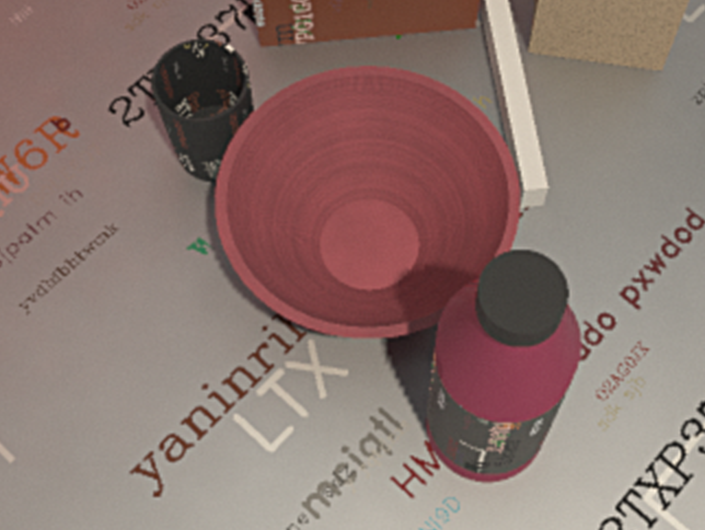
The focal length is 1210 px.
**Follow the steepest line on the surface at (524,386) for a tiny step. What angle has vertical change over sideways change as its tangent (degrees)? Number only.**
66

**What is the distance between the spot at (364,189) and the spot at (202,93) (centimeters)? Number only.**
9.0

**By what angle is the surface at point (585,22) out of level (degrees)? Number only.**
90

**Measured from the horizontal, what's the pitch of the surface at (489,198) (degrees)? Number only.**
57

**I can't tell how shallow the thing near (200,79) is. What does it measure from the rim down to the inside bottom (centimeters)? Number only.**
5.3

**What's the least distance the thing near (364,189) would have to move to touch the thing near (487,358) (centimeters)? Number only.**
0.8

